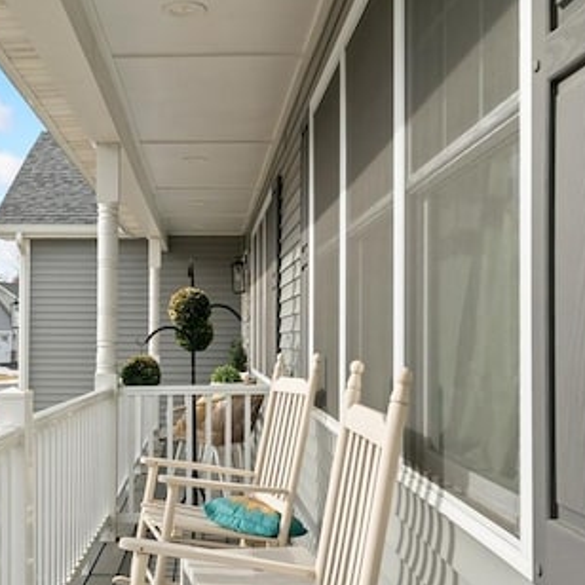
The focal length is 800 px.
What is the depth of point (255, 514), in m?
3.039
